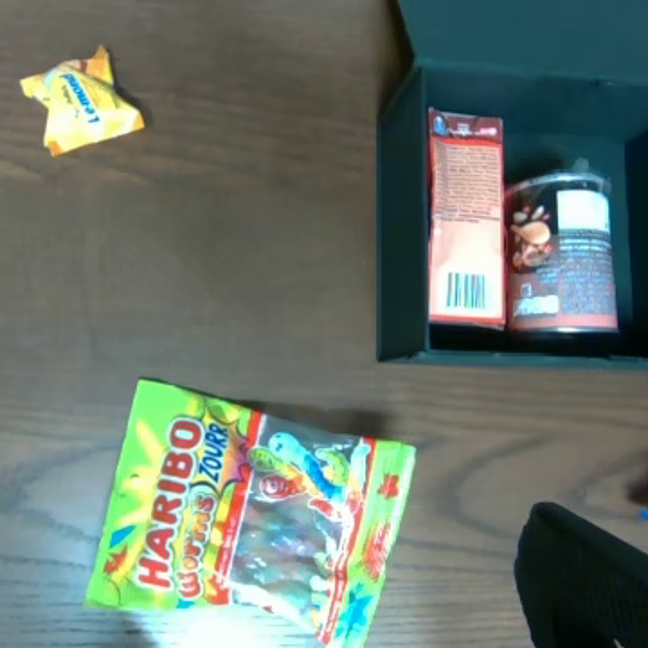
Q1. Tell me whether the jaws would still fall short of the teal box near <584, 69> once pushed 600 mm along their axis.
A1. Nope

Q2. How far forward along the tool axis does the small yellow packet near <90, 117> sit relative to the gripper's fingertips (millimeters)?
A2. Around 330 mm

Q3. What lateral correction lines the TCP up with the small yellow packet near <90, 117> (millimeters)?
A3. Left 102 mm

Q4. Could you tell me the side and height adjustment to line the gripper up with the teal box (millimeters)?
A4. Right 216 mm / up 56 mm

